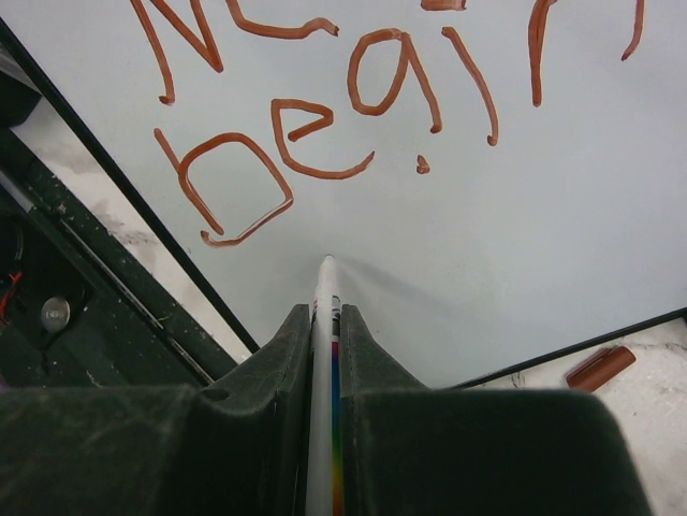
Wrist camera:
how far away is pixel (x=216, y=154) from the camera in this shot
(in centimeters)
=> 16.8 cm
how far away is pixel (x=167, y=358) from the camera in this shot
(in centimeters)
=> 32.7 cm
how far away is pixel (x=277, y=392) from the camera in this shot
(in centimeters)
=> 7.8 cm
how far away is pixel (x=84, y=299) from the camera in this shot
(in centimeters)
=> 35.0 cm
